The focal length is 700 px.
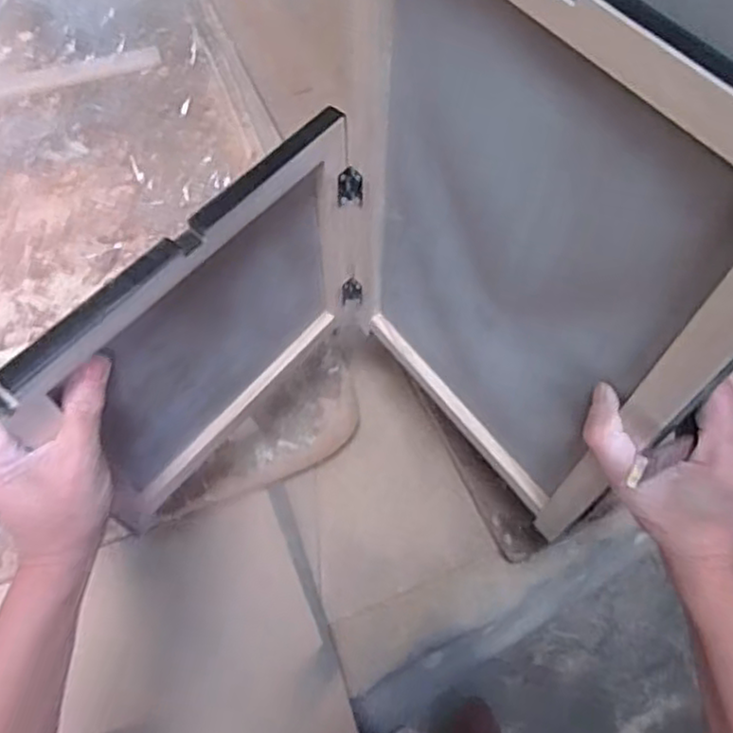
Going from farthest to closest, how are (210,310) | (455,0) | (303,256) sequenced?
(303,256), (210,310), (455,0)

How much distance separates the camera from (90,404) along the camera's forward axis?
1.339ft

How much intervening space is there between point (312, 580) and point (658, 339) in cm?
49.2

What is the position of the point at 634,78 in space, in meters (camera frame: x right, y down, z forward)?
(0.117, -0.126, 0.286)

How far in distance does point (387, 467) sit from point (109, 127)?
590mm

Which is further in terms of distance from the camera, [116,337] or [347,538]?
[347,538]

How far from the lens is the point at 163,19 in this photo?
101.5 cm

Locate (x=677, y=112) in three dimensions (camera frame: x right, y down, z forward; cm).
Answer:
(13.1, -10.7, 27.6)

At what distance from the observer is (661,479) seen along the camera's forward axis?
0.413m

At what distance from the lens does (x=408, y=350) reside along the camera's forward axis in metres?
0.653

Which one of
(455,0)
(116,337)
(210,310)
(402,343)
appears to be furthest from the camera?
(402,343)

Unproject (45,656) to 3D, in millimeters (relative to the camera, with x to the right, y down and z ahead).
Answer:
(-172, 153, 410)

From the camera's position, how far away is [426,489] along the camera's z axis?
0.780m

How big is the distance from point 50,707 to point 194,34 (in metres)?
0.909

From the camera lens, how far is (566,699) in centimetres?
131.7

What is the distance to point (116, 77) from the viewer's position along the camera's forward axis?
0.971 metres

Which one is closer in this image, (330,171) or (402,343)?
(330,171)

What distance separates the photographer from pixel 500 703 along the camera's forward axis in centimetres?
130.4

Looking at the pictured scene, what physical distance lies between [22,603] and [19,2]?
3.193 feet

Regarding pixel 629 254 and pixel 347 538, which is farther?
pixel 347 538

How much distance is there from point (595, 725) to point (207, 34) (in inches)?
52.06

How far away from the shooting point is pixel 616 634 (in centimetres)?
135.2

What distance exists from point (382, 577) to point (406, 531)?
0.052 m
